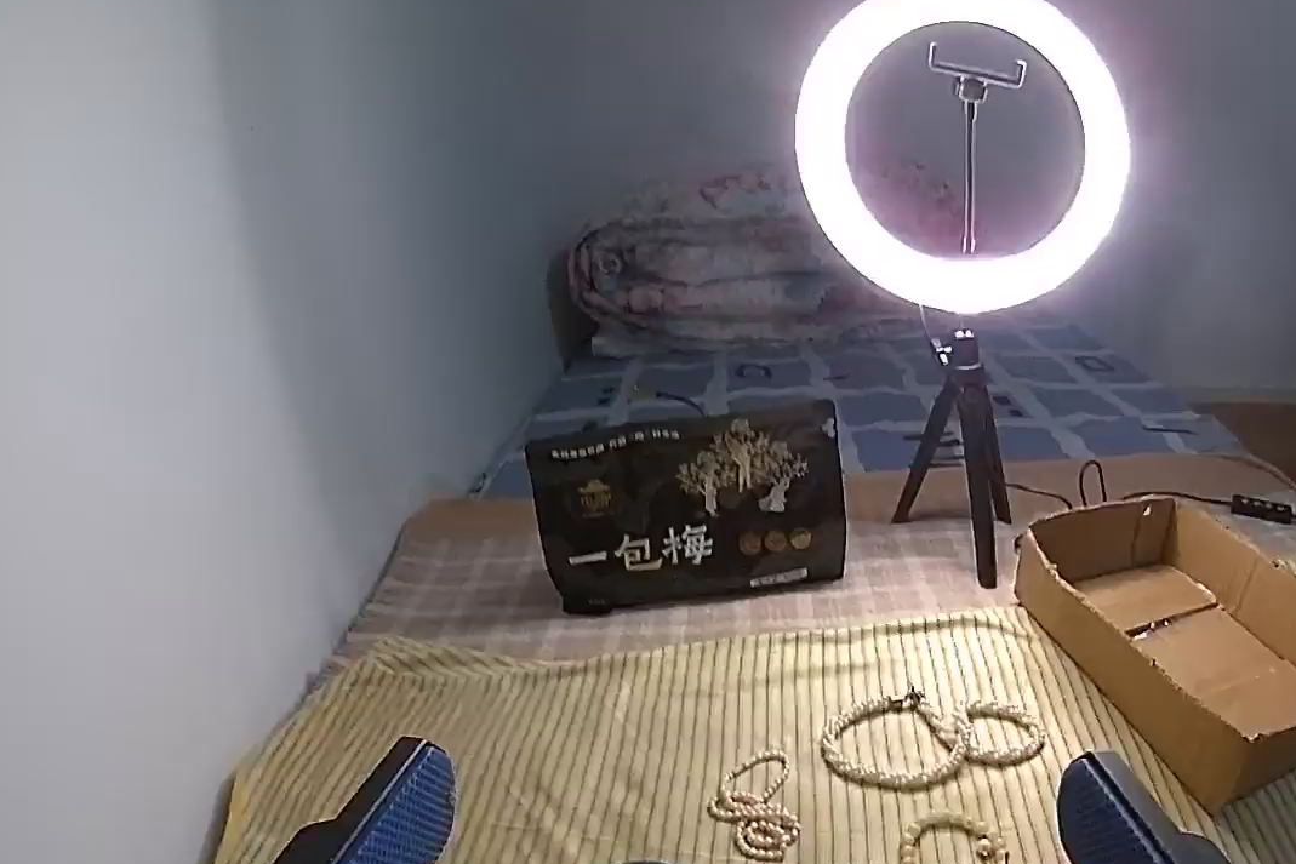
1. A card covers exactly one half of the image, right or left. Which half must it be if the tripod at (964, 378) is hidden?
right
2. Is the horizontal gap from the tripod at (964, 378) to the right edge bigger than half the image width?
no
